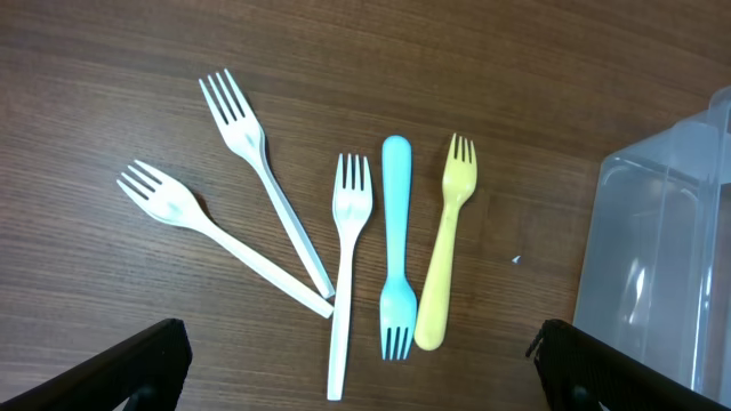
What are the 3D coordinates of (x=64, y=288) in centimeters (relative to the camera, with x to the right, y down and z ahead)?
(-19.0, 5.2, 23.1)

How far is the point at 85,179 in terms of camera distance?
0.244m

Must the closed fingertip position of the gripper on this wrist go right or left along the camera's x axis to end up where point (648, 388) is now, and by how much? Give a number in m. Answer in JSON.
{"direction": "right", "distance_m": 0.048}

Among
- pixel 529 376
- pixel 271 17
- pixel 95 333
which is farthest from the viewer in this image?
pixel 271 17

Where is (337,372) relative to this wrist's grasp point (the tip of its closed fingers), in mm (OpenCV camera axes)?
(-17, 75, 147)

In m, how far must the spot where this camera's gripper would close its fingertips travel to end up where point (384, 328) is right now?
0.160

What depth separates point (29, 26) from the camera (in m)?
0.257

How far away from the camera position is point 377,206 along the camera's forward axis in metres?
0.270

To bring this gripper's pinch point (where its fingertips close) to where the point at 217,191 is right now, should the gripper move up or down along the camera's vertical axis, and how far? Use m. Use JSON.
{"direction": "up", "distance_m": 0.044}

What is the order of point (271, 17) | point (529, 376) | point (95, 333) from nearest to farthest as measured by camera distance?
point (95, 333)
point (529, 376)
point (271, 17)

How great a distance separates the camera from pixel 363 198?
0.839 ft

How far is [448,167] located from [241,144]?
0.488 feet

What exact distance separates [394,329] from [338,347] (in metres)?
0.039

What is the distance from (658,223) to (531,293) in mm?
128

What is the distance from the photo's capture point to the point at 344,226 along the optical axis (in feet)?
0.836

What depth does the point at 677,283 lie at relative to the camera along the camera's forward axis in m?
0.227

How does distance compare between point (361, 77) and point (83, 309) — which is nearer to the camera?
point (83, 309)

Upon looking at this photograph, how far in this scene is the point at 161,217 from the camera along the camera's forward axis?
0.235 metres

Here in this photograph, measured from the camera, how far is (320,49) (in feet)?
0.942

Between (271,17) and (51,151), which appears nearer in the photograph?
(51,151)

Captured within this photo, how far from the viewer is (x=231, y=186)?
0.258 m

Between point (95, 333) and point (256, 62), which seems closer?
point (95, 333)

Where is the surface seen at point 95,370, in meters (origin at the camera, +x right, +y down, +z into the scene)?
(-0.049, 0.030, 0.066)

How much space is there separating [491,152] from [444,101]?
55 millimetres

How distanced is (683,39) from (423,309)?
1.165 feet

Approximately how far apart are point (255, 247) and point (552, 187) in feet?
0.760

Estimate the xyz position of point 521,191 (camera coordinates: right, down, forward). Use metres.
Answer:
(0.122, -0.012, 0.290)
